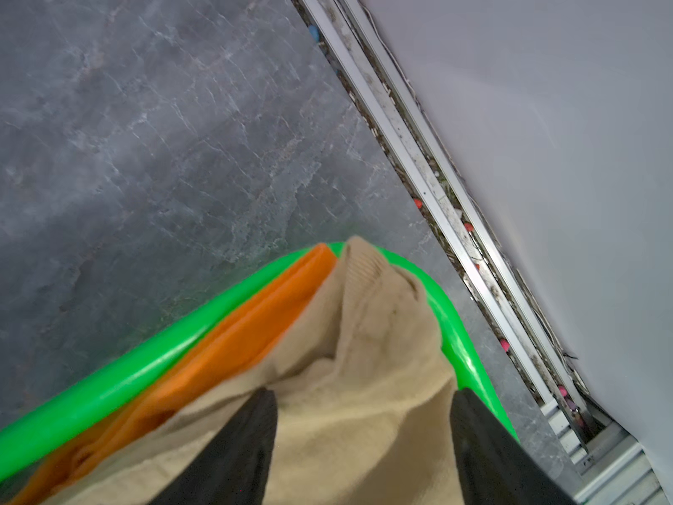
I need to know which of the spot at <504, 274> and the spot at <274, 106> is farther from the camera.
the spot at <504, 274>
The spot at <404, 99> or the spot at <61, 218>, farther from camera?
the spot at <404, 99>
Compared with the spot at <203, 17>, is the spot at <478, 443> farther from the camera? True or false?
false
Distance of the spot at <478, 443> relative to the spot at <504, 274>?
about 26.2 cm
